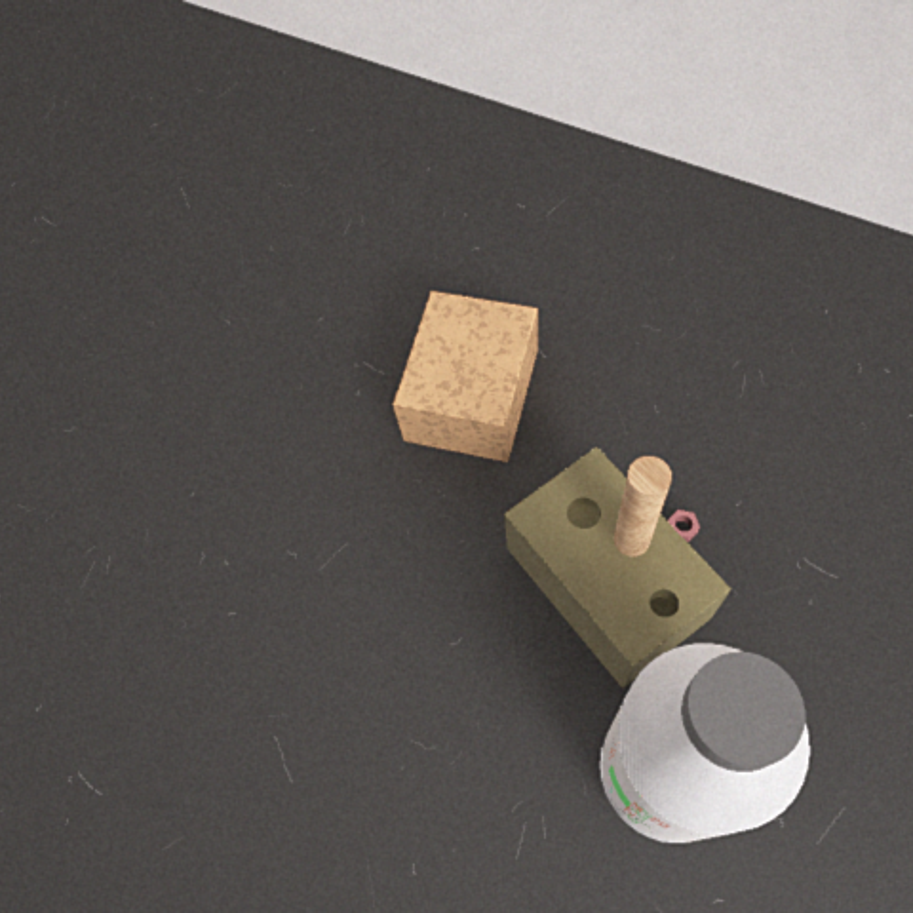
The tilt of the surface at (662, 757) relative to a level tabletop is 63 deg.
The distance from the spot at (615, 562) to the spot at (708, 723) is 136 mm.
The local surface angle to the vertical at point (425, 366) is 90 deg.
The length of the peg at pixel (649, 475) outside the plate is 66 mm.
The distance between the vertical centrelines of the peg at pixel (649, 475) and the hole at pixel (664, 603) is 30 mm.
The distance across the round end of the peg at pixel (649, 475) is 15 mm.
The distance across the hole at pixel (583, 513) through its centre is 15 mm.
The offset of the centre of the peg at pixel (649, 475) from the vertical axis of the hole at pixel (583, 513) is 23 mm.
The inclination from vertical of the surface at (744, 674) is 90 deg.
